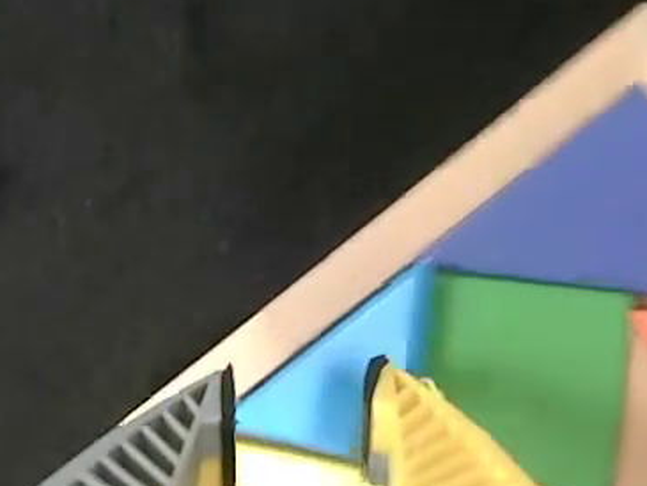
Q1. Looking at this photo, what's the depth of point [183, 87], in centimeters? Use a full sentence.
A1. The camera sees point [183, 87] at a depth of 15.5 centimeters.

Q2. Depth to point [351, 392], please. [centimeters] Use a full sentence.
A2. Along the camera's viewing axis, point [351, 392] is 14.0 centimeters out.

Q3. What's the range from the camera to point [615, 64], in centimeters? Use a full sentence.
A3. Looking through the camera, point [615, 64] is about 13.9 centimeters away.

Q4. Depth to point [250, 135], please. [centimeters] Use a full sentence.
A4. Point [250, 135] sits 15.3 centimeters from the camera.

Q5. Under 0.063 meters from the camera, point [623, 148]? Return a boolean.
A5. False

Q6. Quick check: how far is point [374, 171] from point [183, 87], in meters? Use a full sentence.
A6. The segment joining point [374, 171] and point [183, 87] has a length of 0.040 meters.

